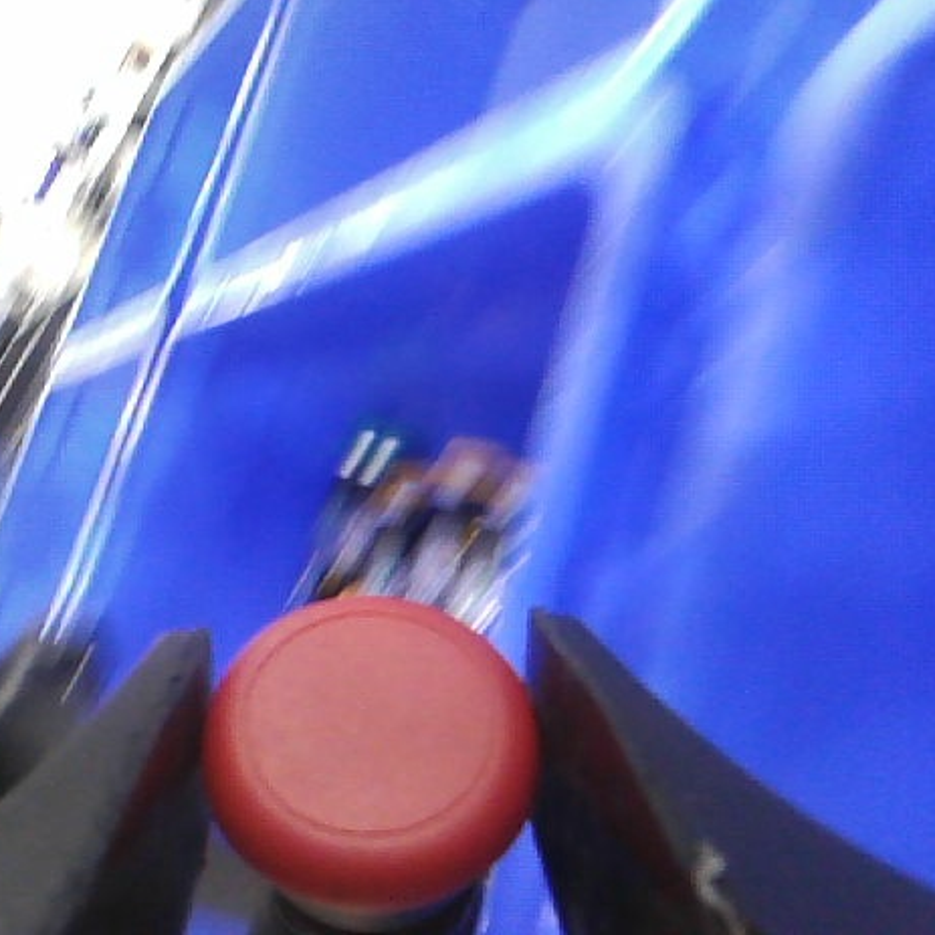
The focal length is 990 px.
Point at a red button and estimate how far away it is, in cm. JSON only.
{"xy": [372, 734], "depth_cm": 10.1}
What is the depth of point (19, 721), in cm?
21.6
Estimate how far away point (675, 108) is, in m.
0.243
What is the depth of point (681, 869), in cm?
6.8
